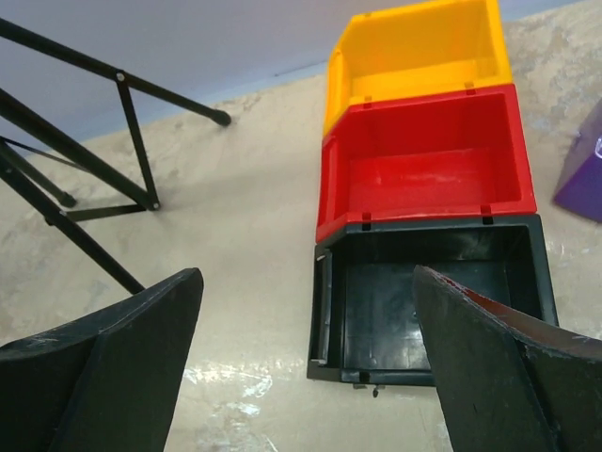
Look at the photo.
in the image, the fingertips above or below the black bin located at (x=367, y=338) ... Above.
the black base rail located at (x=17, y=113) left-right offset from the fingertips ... 241 mm to the left.
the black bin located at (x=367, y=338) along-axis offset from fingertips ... 58 mm.
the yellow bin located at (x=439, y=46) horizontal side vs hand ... Right.
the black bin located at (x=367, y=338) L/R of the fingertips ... Right.
